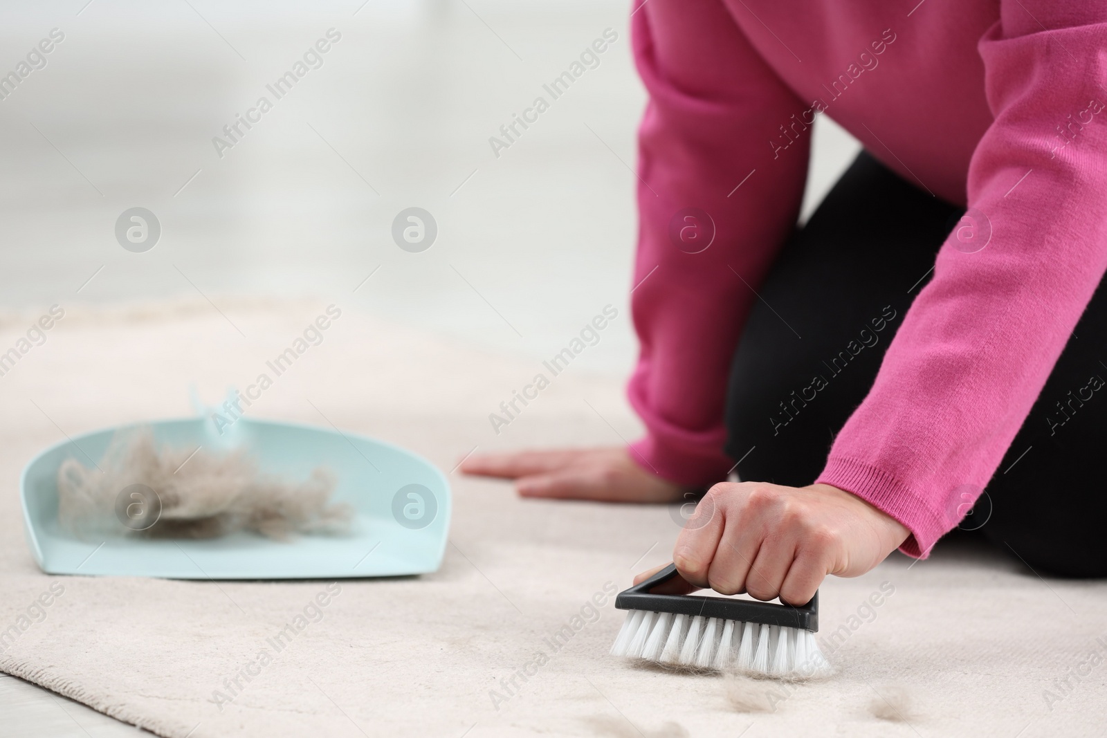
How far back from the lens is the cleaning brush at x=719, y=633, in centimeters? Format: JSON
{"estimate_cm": 81.4}

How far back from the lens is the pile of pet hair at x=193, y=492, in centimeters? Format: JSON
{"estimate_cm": 101.0}

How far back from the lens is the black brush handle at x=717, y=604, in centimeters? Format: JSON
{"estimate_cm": 78.4}

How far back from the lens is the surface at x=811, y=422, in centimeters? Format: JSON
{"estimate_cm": 111.7}

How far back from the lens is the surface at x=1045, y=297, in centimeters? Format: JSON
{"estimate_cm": 82.2}

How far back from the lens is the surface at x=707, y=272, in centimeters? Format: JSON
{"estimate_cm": 120.6}

